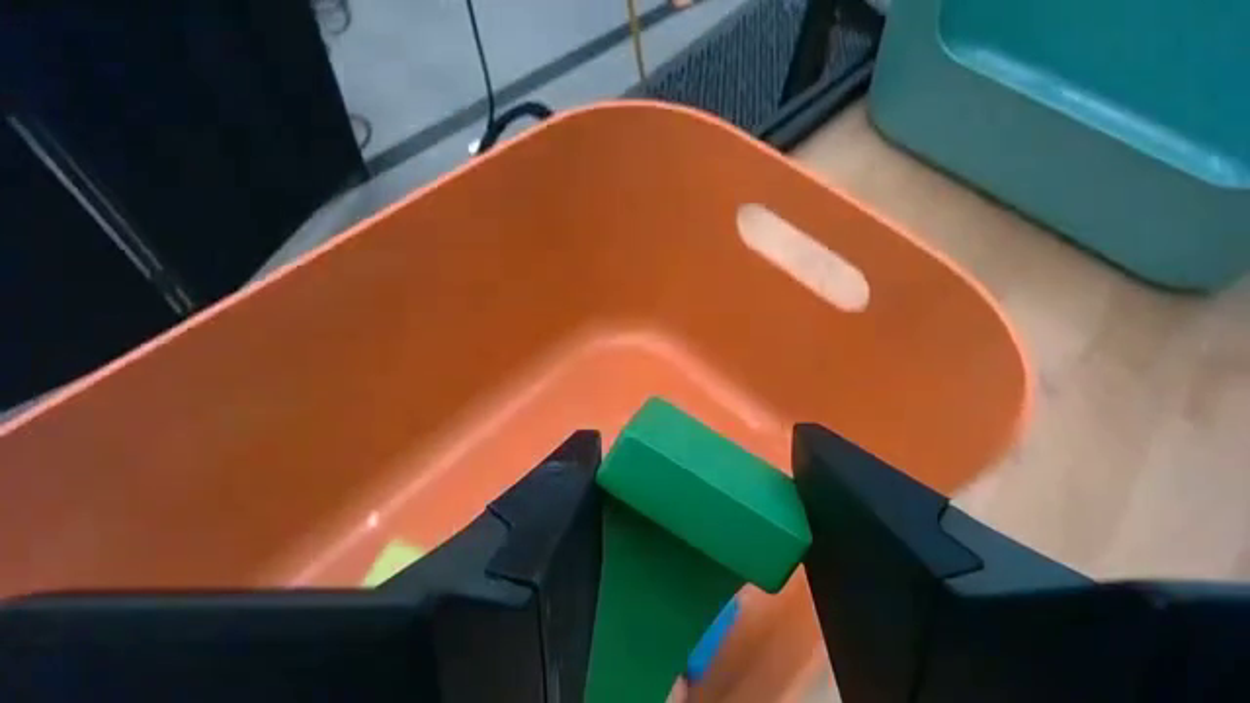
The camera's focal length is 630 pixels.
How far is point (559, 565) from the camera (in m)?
0.068
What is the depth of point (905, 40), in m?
0.376
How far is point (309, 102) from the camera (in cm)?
130.6
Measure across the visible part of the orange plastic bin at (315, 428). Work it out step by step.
Real size ≈ 27.0 cm
Edges: (22, 416), (953, 269)
Size in the image = sqrt((953 - 22)^2 + (416 - 269)^2) = 943 px
